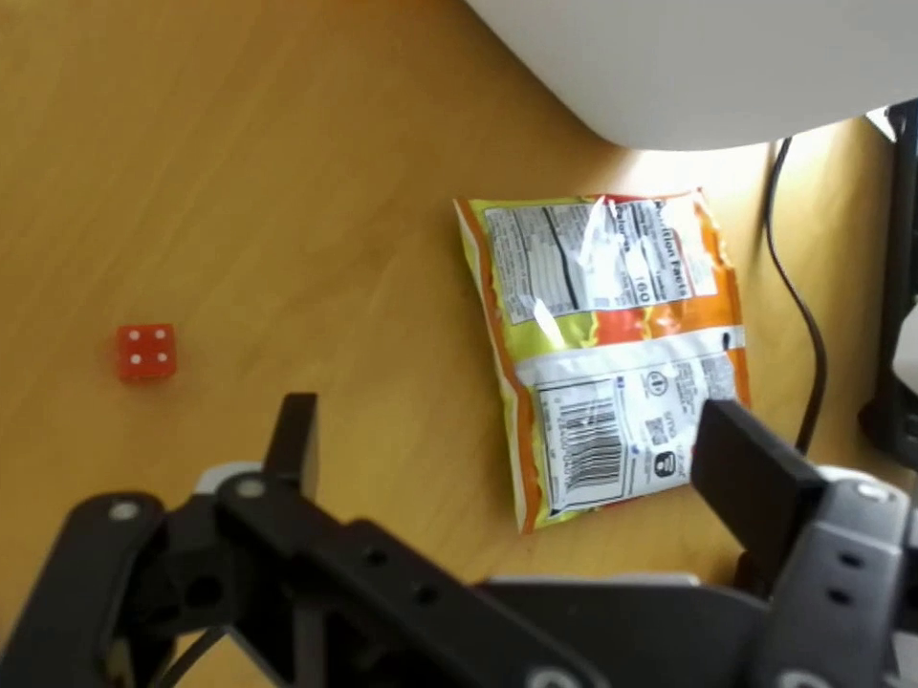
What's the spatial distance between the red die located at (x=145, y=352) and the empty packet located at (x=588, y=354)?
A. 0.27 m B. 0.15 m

B.

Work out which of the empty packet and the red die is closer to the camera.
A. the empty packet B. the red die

B.

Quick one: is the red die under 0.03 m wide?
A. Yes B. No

A.

